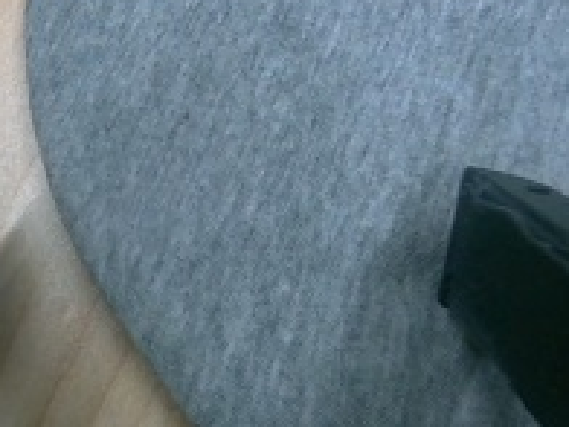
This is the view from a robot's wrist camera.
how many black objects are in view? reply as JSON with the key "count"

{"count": 1}

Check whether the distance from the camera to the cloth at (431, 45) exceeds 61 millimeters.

Yes

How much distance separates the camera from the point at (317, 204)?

95 millimeters

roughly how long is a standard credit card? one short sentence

A standard credit card is about 85.6 mm long.

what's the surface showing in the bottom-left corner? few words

light-coloured wood

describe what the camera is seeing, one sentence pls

A blurry close-up of heathered grey fabric with a curved edge, with pale wood on the left and a black angular part poking in from the right.

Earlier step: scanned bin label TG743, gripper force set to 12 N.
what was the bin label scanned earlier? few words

TG743

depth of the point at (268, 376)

98 millimeters

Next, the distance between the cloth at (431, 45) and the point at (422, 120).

14 millimeters

